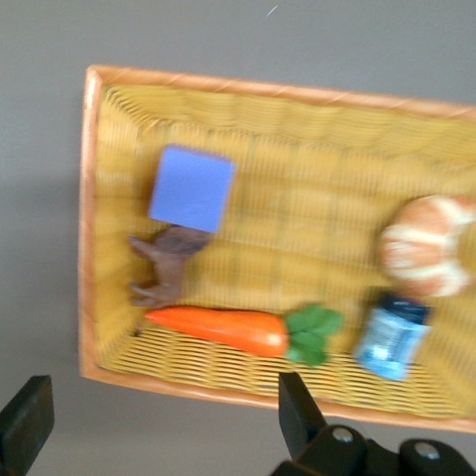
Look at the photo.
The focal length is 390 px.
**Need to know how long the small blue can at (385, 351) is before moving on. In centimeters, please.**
~7.6 centimeters

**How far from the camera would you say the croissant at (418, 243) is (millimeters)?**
~339 millimeters

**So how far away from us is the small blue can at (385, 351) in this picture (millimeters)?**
~363 millimeters

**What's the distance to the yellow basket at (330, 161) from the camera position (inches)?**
~14.5 inches

